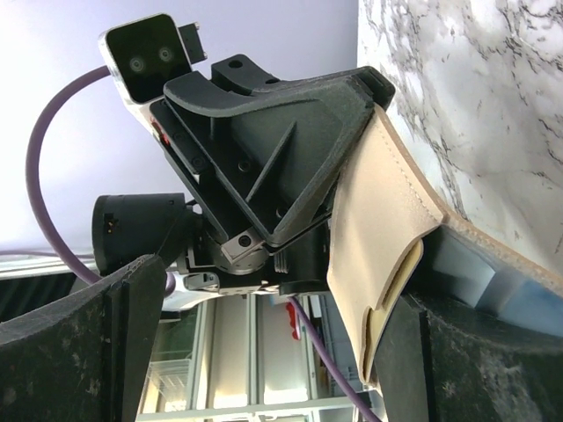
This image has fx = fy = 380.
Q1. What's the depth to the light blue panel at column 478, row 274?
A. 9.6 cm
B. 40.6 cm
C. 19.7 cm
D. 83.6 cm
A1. A

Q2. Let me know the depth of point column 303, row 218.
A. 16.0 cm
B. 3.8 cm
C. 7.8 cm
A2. A

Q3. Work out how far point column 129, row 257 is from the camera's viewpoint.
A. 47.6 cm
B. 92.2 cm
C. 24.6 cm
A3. C

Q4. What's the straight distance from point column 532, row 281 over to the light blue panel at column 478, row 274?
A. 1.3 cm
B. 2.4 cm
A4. A

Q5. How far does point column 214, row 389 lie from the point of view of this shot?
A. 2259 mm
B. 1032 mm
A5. A

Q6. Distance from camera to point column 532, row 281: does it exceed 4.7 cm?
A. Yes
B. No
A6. A

